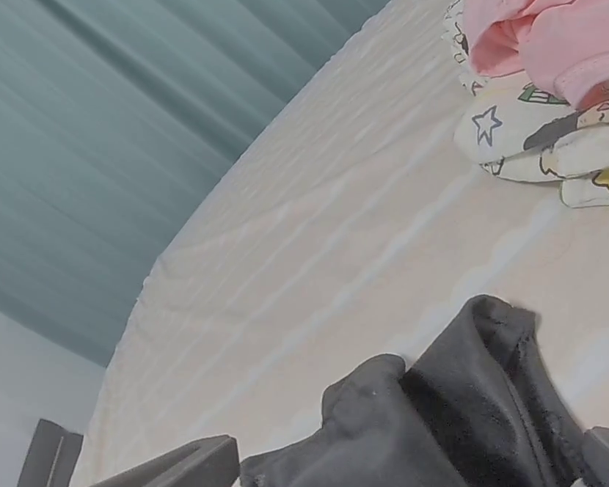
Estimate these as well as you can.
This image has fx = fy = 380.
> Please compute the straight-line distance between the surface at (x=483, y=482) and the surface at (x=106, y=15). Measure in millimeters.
1731 millimetres.
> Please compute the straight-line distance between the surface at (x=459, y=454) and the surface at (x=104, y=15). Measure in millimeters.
1721 millimetres.
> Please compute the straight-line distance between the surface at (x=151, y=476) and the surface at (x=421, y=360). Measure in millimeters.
129 millimetres.
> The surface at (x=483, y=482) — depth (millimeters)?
111 millimetres.
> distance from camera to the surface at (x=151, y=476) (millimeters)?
71 millimetres.
